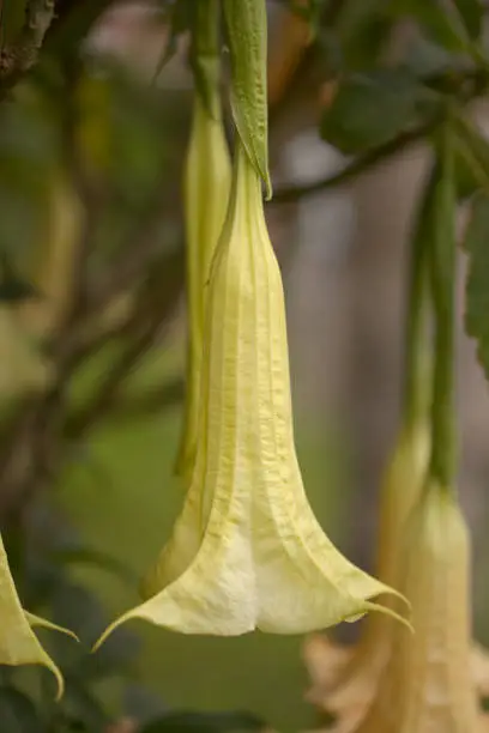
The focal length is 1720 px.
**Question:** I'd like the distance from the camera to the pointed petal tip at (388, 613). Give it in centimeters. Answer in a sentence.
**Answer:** From where the picture was taken, the pointed petal tip at (388, 613) is about 64.8cm away.

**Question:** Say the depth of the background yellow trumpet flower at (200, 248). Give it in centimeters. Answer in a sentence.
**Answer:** Along the camera's viewing axis, the background yellow trumpet flower at (200, 248) is 71.1cm out.

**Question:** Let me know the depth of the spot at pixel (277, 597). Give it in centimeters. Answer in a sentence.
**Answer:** The camera sees the spot at pixel (277, 597) at a depth of 63.2cm.

